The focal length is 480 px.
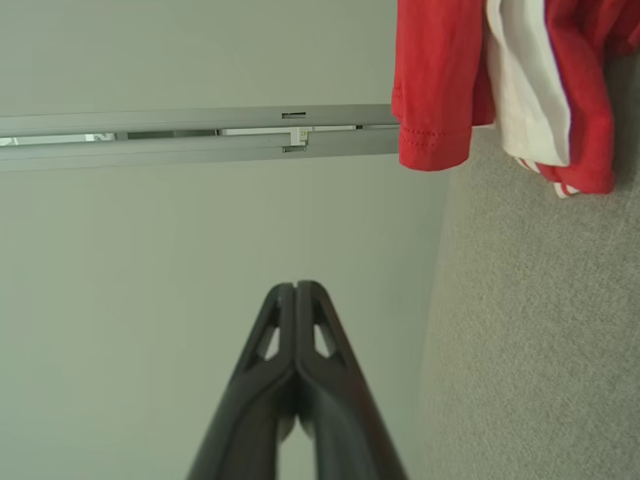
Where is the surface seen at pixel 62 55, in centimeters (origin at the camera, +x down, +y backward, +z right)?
(-23.1, -57.7, -32.0)

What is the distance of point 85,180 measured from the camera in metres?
0.65

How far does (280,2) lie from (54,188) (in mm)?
395

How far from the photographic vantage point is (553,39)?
17.1 centimetres

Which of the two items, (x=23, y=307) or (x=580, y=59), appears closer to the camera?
(x=580, y=59)

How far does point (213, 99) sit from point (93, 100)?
0.16m

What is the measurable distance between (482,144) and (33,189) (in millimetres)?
614

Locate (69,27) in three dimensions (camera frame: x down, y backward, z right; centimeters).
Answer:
(-25.9, -56.2, -30.3)

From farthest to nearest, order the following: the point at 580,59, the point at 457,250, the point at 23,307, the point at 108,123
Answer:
the point at 23,307 → the point at 108,123 → the point at 457,250 → the point at 580,59

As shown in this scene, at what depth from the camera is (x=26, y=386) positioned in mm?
787

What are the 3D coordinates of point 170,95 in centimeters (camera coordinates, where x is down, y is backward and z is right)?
(-19.2, -62.5, -19.7)

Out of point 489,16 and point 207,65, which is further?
point 207,65

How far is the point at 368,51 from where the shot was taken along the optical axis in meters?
0.63

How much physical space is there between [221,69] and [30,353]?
56.3 cm

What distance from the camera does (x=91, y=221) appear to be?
0.67m

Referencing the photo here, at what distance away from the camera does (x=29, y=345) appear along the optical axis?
75.1 cm

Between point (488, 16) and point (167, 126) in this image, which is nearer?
point (488, 16)

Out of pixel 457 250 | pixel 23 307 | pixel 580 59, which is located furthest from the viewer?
pixel 23 307

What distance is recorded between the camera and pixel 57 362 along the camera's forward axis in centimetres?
77.3

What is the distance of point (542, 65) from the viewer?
0.18m

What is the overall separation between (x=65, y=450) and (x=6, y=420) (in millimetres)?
125

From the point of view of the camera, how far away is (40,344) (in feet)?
2.48

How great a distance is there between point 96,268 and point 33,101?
0.25 m
